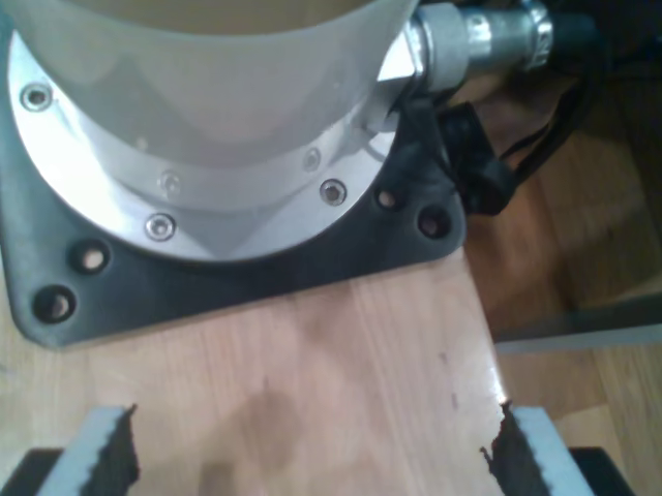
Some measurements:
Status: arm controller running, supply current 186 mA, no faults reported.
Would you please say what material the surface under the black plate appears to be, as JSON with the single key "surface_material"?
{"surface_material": "wood"}

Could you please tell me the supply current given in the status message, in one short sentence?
The supply current is 186 mA.

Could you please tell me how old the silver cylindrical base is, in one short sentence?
I'm sorry, but I can't tell its age from the photo.

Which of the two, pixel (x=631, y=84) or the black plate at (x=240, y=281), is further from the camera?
pixel (x=631, y=84)

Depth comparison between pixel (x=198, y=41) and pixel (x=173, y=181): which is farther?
pixel (x=173, y=181)

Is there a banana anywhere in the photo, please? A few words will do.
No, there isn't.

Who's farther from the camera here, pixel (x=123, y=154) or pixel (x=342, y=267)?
pixel (x=342, y=267)

